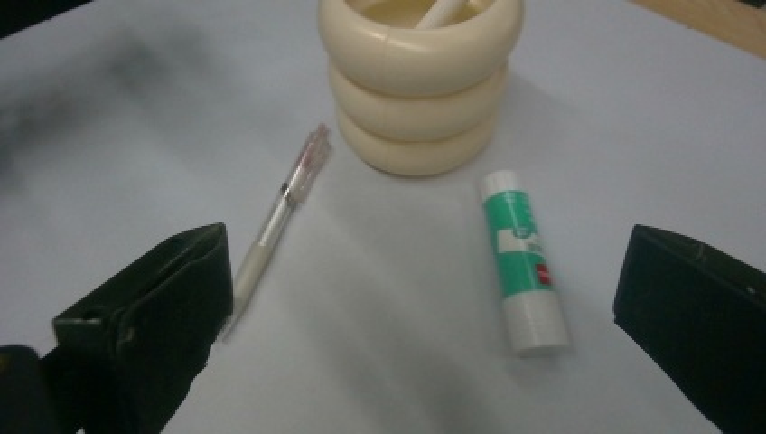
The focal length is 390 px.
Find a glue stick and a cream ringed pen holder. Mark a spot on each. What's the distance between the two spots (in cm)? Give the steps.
Glue stick: at (539, 331), depth ≈ 17.5 cm
Cream ringed pen holder: at (418, 80), depth ≈ 17.6 cm
Difference in the image plane ≈ 12.5 cm
Depth difference = 17.6 − 17.5 = 0.1 cm
Straight-line distance = √(difference in the image plane² + depth difference²) = √(12.5² + 0.1²) = 12.5 cm
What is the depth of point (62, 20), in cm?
35.6
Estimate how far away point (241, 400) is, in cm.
18.9
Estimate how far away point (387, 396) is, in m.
0.186
